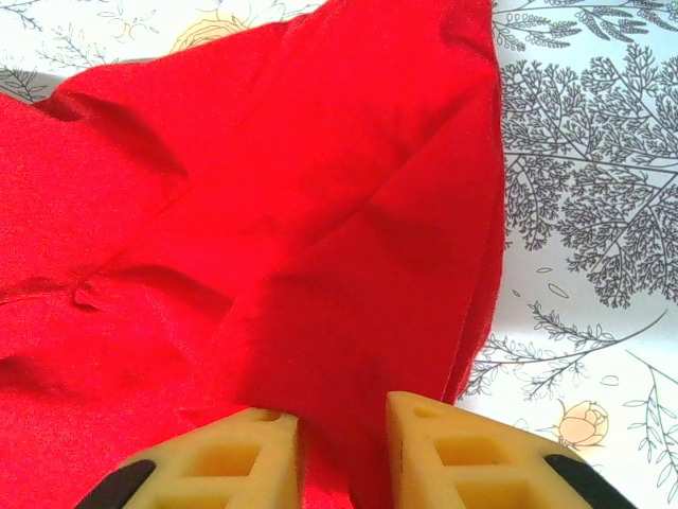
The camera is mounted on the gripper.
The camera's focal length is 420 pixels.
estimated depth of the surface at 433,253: 0.15 m
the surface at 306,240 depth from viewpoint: 0.15 m
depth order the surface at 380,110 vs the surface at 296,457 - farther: The surface at 380,110
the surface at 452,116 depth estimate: 0.15 m
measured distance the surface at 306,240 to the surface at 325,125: 0.04 m
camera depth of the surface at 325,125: 0.16 m
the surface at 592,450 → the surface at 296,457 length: 0.14 m
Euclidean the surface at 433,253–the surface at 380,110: 0.06 m
